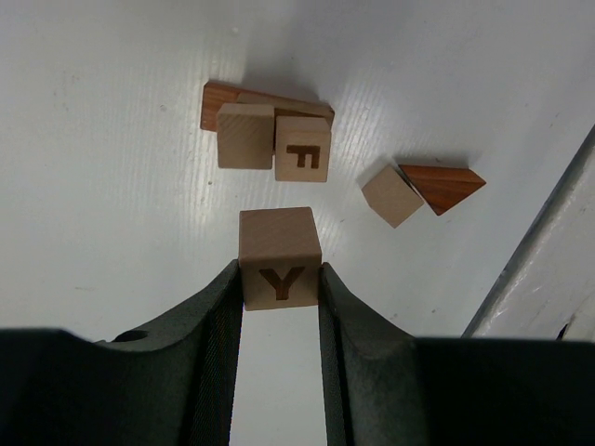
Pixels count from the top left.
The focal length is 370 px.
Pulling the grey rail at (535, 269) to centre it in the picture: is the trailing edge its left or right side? right
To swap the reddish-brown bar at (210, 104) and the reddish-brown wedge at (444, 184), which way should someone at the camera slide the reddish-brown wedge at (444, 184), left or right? left
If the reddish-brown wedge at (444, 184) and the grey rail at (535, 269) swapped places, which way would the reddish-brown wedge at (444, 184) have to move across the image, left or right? right
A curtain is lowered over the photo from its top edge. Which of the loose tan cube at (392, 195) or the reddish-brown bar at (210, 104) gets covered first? the reddish-brown bar
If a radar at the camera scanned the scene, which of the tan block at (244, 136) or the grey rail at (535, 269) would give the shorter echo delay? the tan block
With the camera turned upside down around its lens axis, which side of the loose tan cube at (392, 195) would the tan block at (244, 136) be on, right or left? right
